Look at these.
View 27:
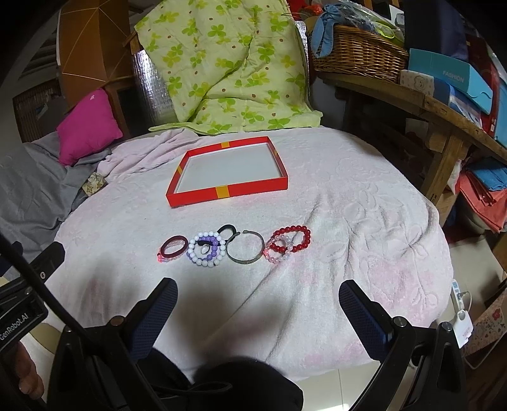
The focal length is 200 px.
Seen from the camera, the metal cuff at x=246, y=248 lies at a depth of 0.31m.
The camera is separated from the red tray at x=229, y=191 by 0.40m.
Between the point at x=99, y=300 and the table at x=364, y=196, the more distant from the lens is the table at x=364, y=196.
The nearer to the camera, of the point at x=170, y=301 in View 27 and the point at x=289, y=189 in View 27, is the point at x=170, y=301 in View 27.
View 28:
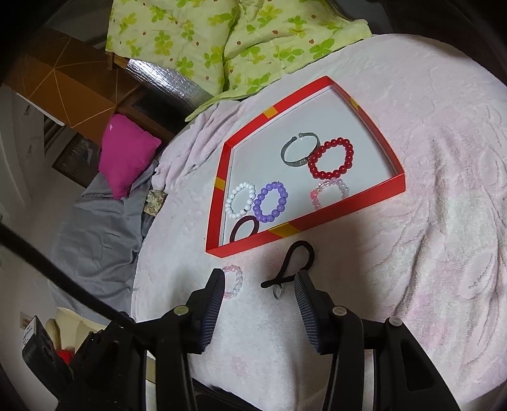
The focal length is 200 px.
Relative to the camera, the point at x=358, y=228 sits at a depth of 0.17m.
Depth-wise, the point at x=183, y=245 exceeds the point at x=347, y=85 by 0.14m.
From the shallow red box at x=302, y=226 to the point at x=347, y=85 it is 0.29m.
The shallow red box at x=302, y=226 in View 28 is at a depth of 0.21m.
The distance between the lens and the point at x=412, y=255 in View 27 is 0.26m.
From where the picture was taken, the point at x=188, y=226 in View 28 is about 0.42m away.
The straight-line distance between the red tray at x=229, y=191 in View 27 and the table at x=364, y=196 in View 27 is 0.30m.
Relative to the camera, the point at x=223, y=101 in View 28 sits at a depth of 0.59m.
